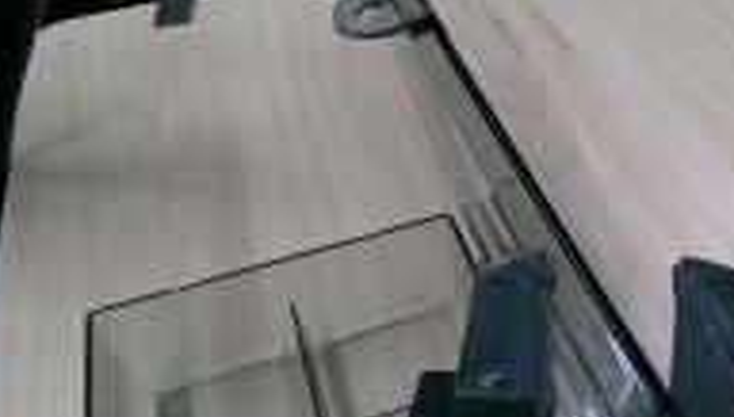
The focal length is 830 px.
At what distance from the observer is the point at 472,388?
0.233 feet

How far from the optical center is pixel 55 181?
42.5cm

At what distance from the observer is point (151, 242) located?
0.380m

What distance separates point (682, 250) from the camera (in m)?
0.320

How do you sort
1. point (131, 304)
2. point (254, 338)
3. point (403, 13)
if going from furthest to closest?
point (254, 338)
point (131, 304)
point (403, 13)

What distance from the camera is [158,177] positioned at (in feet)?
1.362

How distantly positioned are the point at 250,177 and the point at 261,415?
5.45 inches

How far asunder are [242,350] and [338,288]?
0.137 ft

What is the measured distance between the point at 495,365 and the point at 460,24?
1.416 ft

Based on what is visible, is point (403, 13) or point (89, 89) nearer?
point (403, 13)

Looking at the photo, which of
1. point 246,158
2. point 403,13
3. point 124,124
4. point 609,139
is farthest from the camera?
point 124,124

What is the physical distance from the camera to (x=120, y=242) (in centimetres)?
38.3

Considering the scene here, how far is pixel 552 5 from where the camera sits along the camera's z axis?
0.488m

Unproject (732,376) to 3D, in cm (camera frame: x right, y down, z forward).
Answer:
(3.3, 1.5, 7.0)

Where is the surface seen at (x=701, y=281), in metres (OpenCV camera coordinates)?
(0.036, 0.008, 0.086)

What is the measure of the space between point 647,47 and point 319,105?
0.585 ft

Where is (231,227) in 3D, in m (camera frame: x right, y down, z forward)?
(-0.057, 0.009, 0.379)

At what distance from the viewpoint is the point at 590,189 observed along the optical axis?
0.358 meters

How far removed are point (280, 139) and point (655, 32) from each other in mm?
212

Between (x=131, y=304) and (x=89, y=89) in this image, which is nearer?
(x=131, y=304)

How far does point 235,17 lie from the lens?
52.7cm

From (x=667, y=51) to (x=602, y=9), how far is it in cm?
6.0

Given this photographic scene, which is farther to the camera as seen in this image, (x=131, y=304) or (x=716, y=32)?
(x=716, y=32)
